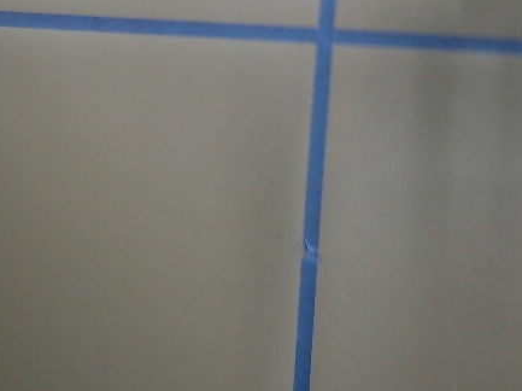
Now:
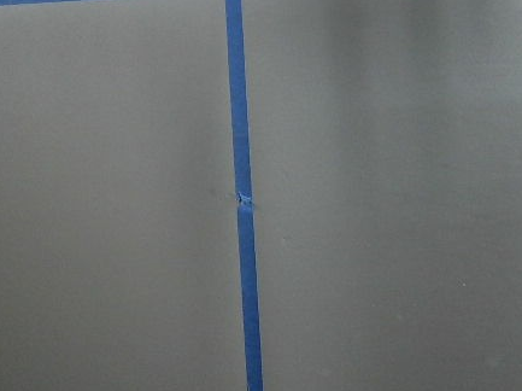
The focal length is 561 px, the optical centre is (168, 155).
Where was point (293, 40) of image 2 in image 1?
[379, 99]
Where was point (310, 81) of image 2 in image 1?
[391, 141]
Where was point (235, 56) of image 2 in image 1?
[319, 107]
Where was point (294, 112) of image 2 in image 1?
[372, 171]
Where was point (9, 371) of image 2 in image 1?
[58, 386]
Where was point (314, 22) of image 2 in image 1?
[402, 83]
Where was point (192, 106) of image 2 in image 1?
[270, 152]
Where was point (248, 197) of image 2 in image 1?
[315, 248]
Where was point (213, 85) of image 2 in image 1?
[294, 133]
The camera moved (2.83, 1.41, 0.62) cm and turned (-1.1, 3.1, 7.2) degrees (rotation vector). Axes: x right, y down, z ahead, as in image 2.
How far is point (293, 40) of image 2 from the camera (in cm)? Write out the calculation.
Same point in image 1: (379, 99)
Lens distortion: small
Without the rotation = (379, 99) rotated by (1.1, -3.1, -7.2) degrees = (336, 66)
Parallax in x = 336 - 293 = 43 px
Pixels from centre = 336 - 168 = 168 px
Depth = (focal length * move right - pixels from centre * move ahead) / parallax = (561 * 2.83 - 168 * 0.62) / 43 = (1587.63 - 104.16) / 43 = 1483.47 / 43 = 34.5 cm
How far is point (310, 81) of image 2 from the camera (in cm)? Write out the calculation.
Same point in image 1: (391, 141)
Lens distortion: small
Without the rotation = (391, 141) rotated by (1.1, -3.1, -7.2) degrees = (353, 105)
Parallax in x = 353 - 310 = 43 px
Pixels from centre = 353 - 168 = 185 px
Depth = (focal length * move right - pixels from centre * move ahead) / parallax = (561 * 2.83 - 185 * 0.62) / 43 = (1587.63 - 114.7) / 43 = 1472.93 / 43 = 34.3 cm
